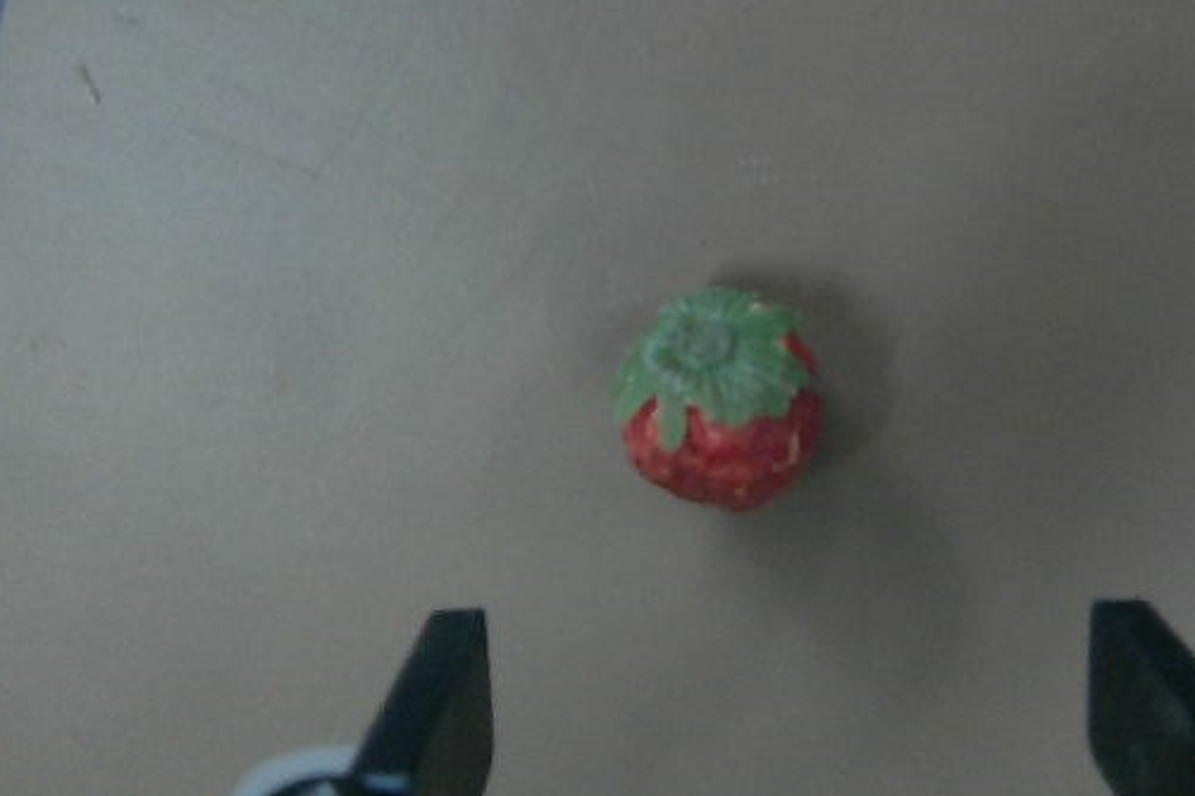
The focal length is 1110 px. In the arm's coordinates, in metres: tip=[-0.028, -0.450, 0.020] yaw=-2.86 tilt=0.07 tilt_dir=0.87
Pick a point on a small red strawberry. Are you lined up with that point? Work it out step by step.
Small red strawberry: pixel (721, 408)
Going straight down, the gripper lands at: (783, 561)
Gap right in the image ≈ -0.008 m
Gap up in the image ≈ 0.036 m
Image right, in the arm's axes = (cos(yaw), sin(yaw)) = (cos(-2.86), sin(-2.86)) = (-0.961, -0.278)
Image up, in the arm's axes = (-sin(yaw), cos(yaw)) = (0.278, -0.961)
Move = gap right × image right + gap up × image up = -0.008 × (-0.961, -0.278) + 0.036 × (0.278, -0.961) = (0.018, -0.032) m
New position = tip + move = (-0.028, -0.450) + (0.018, -0.032) = (-0.010, -0.482) m
Length of the move = √(0.018² + (-0.032)²) = 0.037 m
Lined up (within 0.02 m)? 0.037 ≥ 0.02, so no
